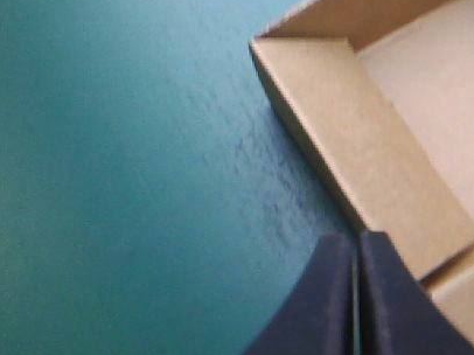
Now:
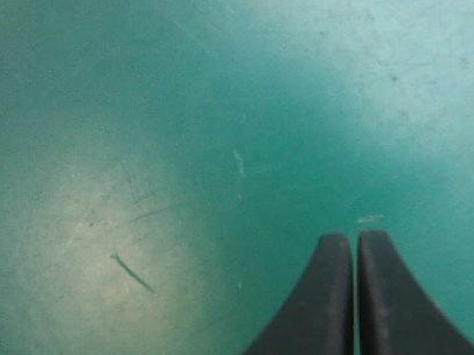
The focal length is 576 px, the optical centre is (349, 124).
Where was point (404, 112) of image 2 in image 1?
out of view
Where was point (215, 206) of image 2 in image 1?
out of view
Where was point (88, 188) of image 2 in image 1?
out of view
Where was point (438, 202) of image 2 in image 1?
out of view
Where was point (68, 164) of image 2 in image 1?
out of view
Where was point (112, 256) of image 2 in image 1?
out of view
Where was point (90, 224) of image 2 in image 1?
out of view
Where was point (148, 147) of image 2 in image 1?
out of view
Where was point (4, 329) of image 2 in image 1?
out of view
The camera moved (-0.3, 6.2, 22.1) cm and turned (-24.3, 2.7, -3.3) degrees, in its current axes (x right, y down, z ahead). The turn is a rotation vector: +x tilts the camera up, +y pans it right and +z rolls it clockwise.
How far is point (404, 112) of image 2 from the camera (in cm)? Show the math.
In image 1: out of view, so can't triangulate
Depth by eye ≈ 21.0 cm
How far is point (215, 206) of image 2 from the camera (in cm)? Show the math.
In image 1: out of view, so can't triangulate
Depth by eye ≈ 21.0 cm
